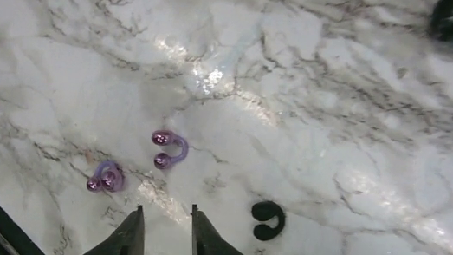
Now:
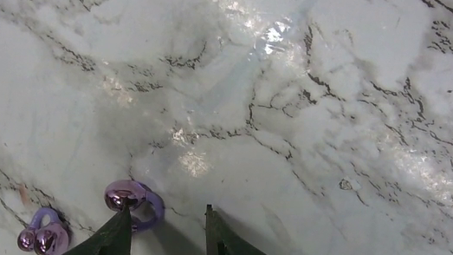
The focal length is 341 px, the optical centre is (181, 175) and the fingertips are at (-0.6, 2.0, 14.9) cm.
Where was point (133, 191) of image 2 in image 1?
[168, 135]
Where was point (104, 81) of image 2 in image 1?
[145, 75]
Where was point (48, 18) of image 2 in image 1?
[109, 43]
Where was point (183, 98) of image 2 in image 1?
[195, 79]
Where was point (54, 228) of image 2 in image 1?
[113, 171]
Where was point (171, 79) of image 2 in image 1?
[187, 69]
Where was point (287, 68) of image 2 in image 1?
[253, 54]
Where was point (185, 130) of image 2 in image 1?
[198, 97]
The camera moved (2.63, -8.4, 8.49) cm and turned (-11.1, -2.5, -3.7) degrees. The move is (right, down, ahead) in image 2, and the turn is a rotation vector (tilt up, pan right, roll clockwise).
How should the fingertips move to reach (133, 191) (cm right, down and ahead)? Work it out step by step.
Same point in image 1: (168, 135)
Lens distortion: small
With the camera's turn undone = (168, 135) rotated by (11.1, 2.5, 3.7) degrees = (188, 65)
Disparity in y = 65 - 191 = -126 px
Pixels from centre = 65 - 175 = -110 px
Depth = (focal length · move down - pixels from centre · move ahead) / disparity = (341 · (-8.4) - (-110) · 8.49) / (-126) = (-2864.4 - (-933.9)) / (-126) = -1930.5 / (-126) = 15.3 cm
Right of the camera = (x - centre x) · depth / focal length = (133 - 181) · 15.3 / 341 = -2.2 cm
Down from the camera = (y - centre y) · depth / focal length = (191 - 175) · 15.3 / 341 = 0.7 cm
From the fingertips = (right, down, depth) - fingertips = (-2.2, 0.7, 15.3) - (-0.6, 2.0, 14.9) = (-1.6, -1.3, 0.4) cm
Is that point where the fingertips would close? maybe
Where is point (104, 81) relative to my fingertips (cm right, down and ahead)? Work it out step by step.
Same point in image 1: (145, 75)
Lens distortion: small
With the camera's turn undone = (145, 75) rotated by (11.1, 2.5, 3.7) degrees = (167, -3)
Disparity in y = -3 - 81 = -84 px
Pixels from centre = -3 - 175 = -178 px
Depth = (focal length · move down - pixels from centre · move ahead) / disparity = (341 · (-8.4) - (-178) · 8.49) / (-84) = (-2864.4 - (-1511.22)) / (-84) = -1353.18 / (-84) = 16.1 cm
Right of the camera = (x - centre x) · depth / focal length = (104 - 181) · 16.1 / 341 = -3.6 cm
Down from the camera = (y - centre y) · depth / focal length = (81 - 175) · 16.1 / 341 = -4.4 cm
From the fingertips = (right, down, depth) - fingertips = (-3.6, -4.4, 16.1) - (-0.6, 2.0, 14.9) = (-3.0, -6.4, 1.2) cm
Is that point where the fingertips would close? no
